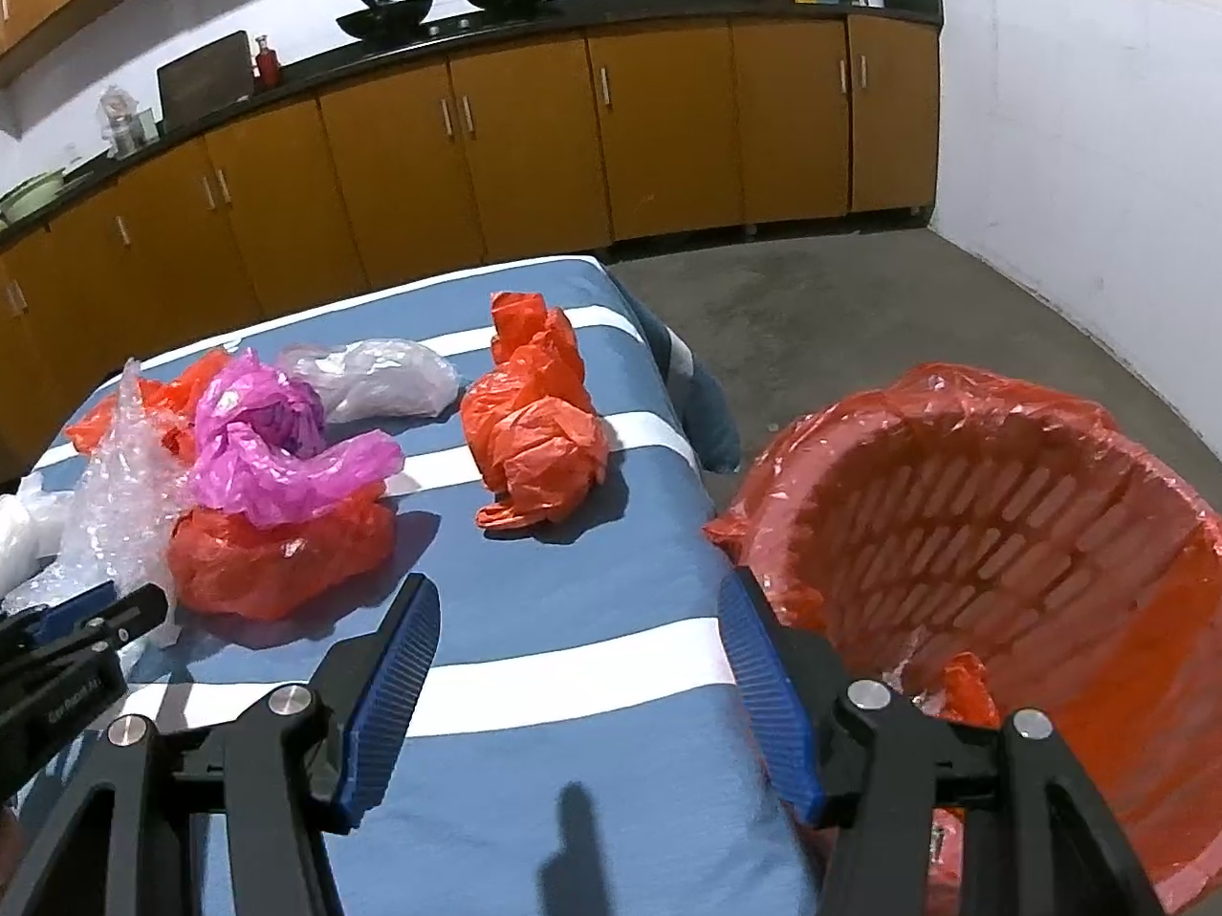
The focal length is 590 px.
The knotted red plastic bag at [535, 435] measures 5.6 centimeters across.
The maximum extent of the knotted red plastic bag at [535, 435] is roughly 10.0 centimeters.
